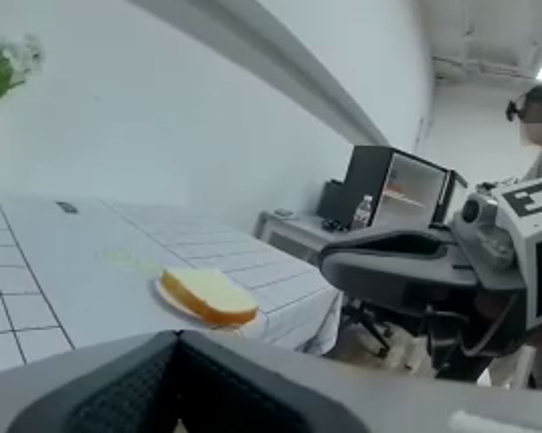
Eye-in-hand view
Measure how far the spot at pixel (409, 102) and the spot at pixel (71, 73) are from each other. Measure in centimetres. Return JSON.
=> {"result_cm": 281.0}
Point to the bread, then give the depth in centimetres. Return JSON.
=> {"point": [207, 296], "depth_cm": 41.4}
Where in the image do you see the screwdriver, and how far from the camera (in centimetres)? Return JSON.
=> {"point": null, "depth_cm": null}
